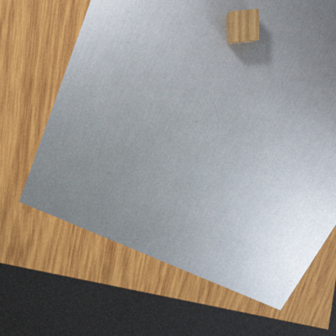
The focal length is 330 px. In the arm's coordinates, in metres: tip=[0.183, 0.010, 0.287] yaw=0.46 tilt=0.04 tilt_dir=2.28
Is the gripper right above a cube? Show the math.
Cube: pixel (242, 26)
Where the gripper would land: (175, 123)
Offset right in the image: about 0.065 m
Offset up in the image: about 0.096 m
Image right, in the arm's axes = (cos(yaw), sin(yaw)) = (cos(0.46), sin(0.46)) = (0.896, 0.444)
Image up, in the arm's axes = (-sin(yaw), cos(yaw)) = (-0.444, 0.896)
Move = offset right * image right + offset up * image up = 0.065 * (0.896, 0.444) + 0.096 * (-0.444, 0.896) = (0.016, 0.115) m
New position = tip + move = (0.183, 0.010) + (0.016, 0.115) = (0.199, 0.125) m
Length of the move = sqrt(0.016^2 + 0.115^2) = 0.116 m
Lined up (within 0.02 m)? 0.116 >= 0.02, so no
